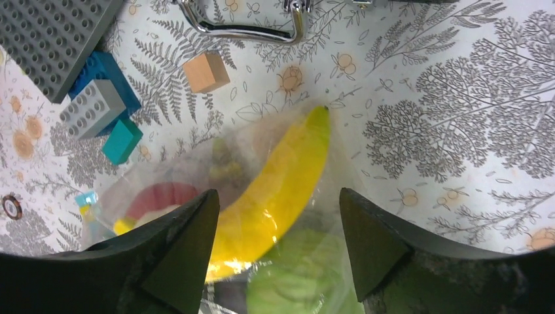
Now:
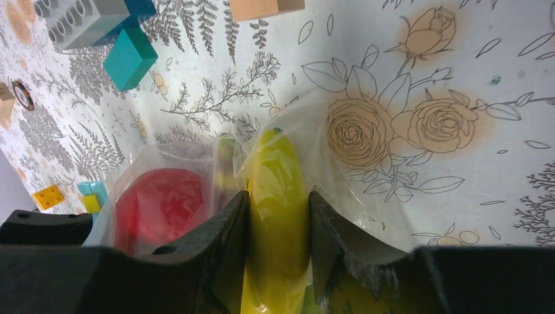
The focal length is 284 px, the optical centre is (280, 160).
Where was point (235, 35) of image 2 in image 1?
[194, 106]
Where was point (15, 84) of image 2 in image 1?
[6, 198]
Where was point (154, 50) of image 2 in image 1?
[140, 130]
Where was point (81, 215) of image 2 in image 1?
hidden
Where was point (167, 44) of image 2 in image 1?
[149, 124]
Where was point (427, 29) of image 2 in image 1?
[289, 76]
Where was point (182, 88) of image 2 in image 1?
[162, 150]
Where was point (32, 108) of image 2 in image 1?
[20, 216]
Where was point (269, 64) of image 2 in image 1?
[217, 117]
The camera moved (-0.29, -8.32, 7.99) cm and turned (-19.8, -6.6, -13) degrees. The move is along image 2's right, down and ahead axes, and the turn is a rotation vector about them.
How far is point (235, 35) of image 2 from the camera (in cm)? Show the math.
Match in image 1: (194, 106)
Lens distortion: small
Without the rotation = (194, 106) rotated by (19.8, 6.6, 13) degrees = (247, -21)
Disparity in y = -21 - 35 = -56 px
Pixels from centre = -21 - 160 = -181 px
Depth = (focal length · move down - pixels from centre · move ahead) / disparity = (284 · (-8.32) - (-181) · 7.99) / (-56) = (-2362.88 - (-1446.19)) / (-56) = -916.69 / (-56) = 16.4 cm
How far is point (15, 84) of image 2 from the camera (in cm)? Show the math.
Match in image 1: (6, 198)
Lens distortion: small
Without the rotation = (6, 198) rotated by (19.8, 6.6, 13) degrees = (61, 44)
Disparity in x = 61 - 15 = 46 px
Pixels from centre = 61 - 280 = -219 px
Depth = (focal length · move right - pixels from centre · move ahead) / disparity = (284 · (-0.29) - (-219) · 7.99) / 46 = (-82.36 - (-1749.81)) / 46 = 1667.45 / 46 = 36.2 cm
